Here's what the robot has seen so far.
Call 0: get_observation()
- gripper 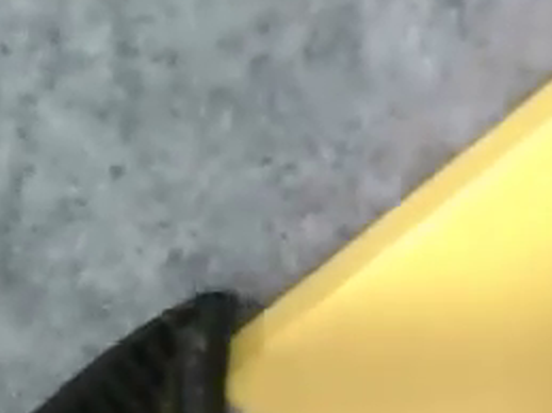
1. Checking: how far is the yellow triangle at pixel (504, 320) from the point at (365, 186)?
0.8in
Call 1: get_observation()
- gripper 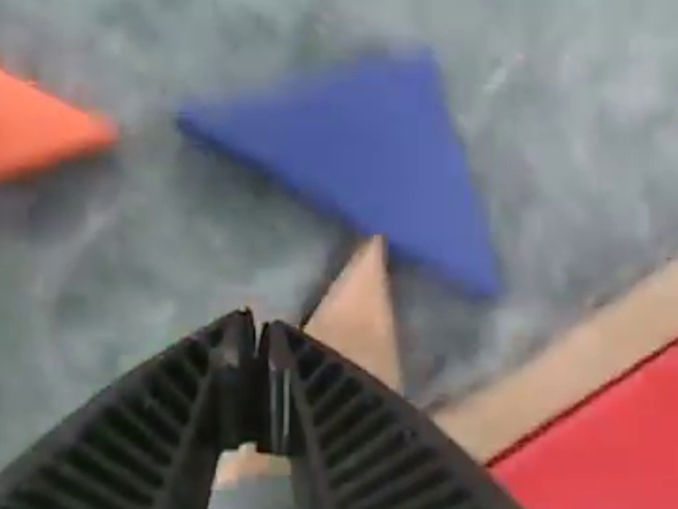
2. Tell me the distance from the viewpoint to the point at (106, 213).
5.8in
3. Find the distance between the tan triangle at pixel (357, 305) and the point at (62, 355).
2.0in
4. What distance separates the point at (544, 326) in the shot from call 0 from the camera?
4.1in
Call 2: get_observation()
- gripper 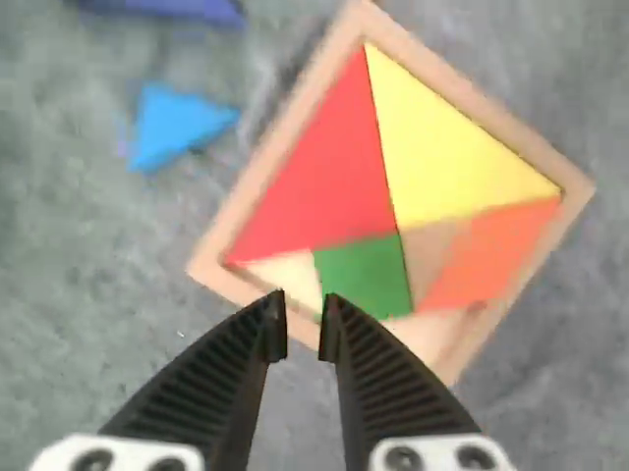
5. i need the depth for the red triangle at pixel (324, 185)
6.7in
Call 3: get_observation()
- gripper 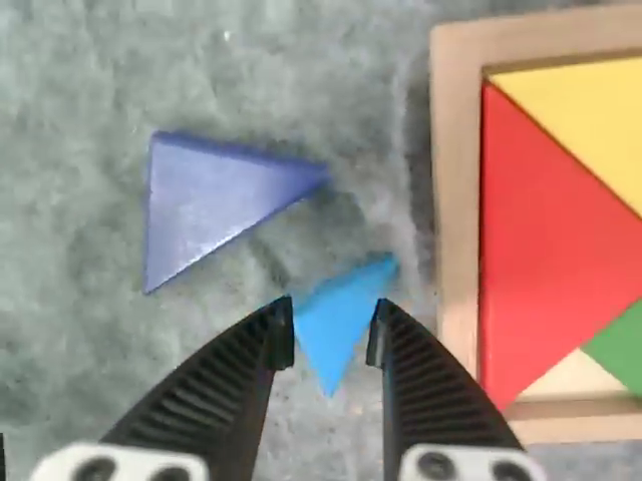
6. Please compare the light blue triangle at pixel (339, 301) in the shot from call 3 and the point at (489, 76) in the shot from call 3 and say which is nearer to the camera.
The point at (489, 76) in the shot from call 3
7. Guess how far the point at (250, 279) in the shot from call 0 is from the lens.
4.6in
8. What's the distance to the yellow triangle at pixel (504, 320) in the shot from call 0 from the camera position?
4.1in
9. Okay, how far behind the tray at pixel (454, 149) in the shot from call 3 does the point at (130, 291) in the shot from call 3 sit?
1.2in
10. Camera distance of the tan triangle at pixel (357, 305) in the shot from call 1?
5.7in
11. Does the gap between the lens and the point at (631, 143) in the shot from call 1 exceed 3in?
Yep
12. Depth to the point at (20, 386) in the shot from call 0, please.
5.0in
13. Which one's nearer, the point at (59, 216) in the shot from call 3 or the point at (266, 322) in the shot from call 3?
The point at (266, 322) in the shot from call 3
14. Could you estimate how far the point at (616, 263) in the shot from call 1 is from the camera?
6.3in
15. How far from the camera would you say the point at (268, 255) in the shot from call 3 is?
5.2in
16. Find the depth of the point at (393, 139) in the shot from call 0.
4.1in
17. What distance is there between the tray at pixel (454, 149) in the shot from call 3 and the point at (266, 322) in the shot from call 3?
2.5in
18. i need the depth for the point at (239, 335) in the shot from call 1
4.6in
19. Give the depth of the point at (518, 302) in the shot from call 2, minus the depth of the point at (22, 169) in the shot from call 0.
3.4in
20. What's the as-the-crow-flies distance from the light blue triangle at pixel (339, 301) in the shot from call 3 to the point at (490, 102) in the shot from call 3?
2.5in
